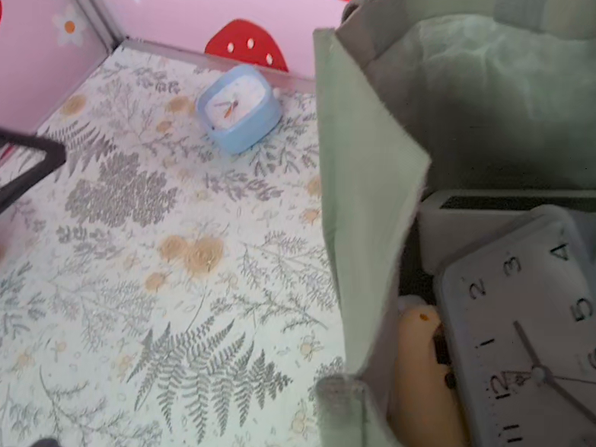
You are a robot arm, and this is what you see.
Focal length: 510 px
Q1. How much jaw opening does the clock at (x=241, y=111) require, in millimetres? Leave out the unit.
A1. 92

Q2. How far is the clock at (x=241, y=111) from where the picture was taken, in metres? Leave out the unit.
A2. 0.614

